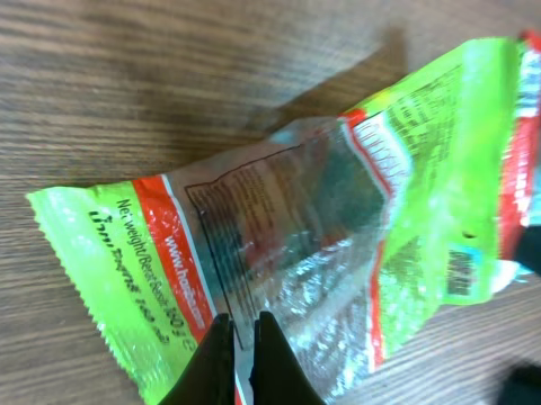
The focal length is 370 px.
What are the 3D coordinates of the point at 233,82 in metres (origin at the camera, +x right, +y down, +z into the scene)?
(-0.012, -0.039, 0.117)

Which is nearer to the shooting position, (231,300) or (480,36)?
(231,300)

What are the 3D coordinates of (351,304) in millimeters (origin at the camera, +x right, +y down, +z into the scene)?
(30, 39, 140)

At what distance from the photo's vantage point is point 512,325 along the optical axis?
0.302 m

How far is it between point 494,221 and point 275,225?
105 mm

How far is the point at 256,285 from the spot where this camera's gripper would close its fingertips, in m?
0.018

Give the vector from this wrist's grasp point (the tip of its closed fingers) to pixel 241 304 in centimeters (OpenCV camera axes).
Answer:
(-0.2, -0.4, 1.4)

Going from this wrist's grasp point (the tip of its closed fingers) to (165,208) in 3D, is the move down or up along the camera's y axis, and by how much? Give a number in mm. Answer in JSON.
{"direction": "up", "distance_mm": 32}

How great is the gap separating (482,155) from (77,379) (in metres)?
0.170

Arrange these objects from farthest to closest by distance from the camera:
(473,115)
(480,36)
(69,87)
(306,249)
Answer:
(480,36) > (473,115) > (306,249) > (69,87)

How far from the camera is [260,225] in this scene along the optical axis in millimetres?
109

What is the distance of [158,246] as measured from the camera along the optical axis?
3.79 inches

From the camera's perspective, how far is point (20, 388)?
0.351ft

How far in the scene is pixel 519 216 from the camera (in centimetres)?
21.9

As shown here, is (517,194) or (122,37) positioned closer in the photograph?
(122,37)

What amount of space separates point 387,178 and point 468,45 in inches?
2.34

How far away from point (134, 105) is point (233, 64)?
0.112 ft

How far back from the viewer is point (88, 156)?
10.0cm

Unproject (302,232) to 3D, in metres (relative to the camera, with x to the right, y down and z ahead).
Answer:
(0.010, 0.009, 0.117)

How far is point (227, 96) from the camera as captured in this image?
0.384ft

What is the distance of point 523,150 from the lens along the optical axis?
0.208m

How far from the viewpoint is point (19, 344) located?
10.3 centimetres

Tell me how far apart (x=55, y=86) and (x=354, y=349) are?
0.461 ft

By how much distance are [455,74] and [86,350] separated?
0.163 m

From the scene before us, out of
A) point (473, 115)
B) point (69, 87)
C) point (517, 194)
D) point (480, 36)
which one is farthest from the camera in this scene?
point (517, 194)

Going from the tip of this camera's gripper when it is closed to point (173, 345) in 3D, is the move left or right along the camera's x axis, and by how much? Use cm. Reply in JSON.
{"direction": "left", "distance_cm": 2.2}

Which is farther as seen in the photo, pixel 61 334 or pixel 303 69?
pixel 303 69
